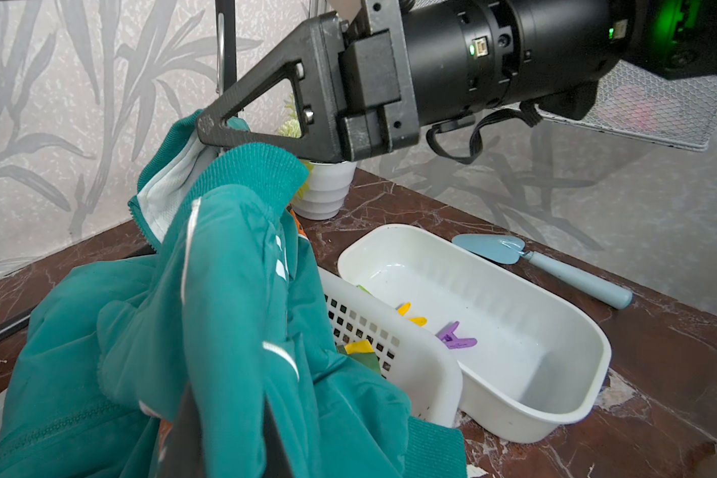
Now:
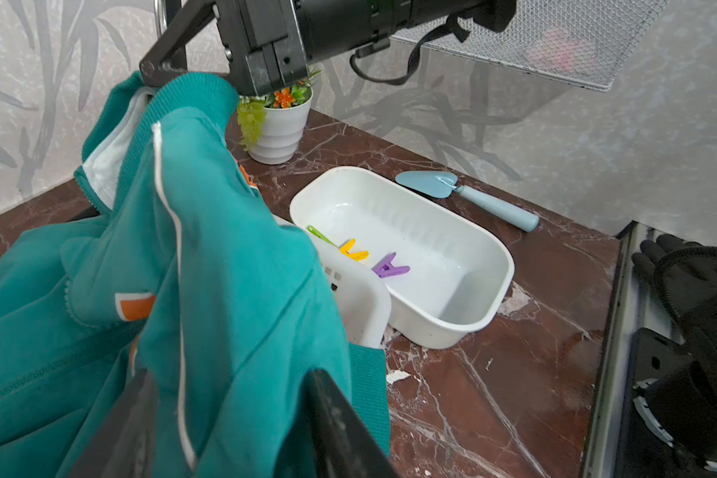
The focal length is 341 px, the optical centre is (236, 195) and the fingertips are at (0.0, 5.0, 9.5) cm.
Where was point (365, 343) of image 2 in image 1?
[435, 421]
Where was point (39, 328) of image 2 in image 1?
[80, 368]
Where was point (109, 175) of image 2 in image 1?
[161, 206]
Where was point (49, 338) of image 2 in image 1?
[88, 380]
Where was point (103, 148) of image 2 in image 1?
[158, 178]
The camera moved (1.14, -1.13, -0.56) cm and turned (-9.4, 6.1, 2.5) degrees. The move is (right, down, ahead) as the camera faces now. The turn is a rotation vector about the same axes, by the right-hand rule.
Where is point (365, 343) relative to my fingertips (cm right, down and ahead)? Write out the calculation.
Same point in image 1: (435, 421)
Lens distortion: small
With the camera's turn undone = (435, 421) rotated by (9.4, -6.1, -2.5) degrees = (382, 332)
Disparity in x = 382 − 365 = 17 px
Pixels from centre = 382 − 236 = 146 px
Depth = (focal length × move right − pixels from centre × move ahead) / disparity = (341 × 1.14 − 146 × (-0.56)) / 17 = (388.74 − (-81.76)) / 17 = 470.5 / 17 = 27.7 cm
Right of the camera ≈ 10.5 cm
Down from the camera ≈ 11.2 cm
From the fingertips = (right, down, depth) − fingertips = (10.5, 11.2, 27.7) − (0.0, 5.0, 9.5) = (10.5, 6.2, 18.2) cm
Between the fingers? no
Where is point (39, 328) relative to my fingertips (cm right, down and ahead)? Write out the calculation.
Same point in image 1: (80, 368)
Lens distortion: small, but non-square pixels can throw off triangulation
Depth by eye ≈ 22.8 cm
Right of the camera ≈ -13.2 cm
Down from the camera ≈ 8.3 cm
From the fingertips = (right, down, depth) − fingertips = (-13.2, 8.3, 22.8) − (0.0, 5.0, 9.5) = (-13.2, 3.3, 13.3) cm
Between the fingers? no
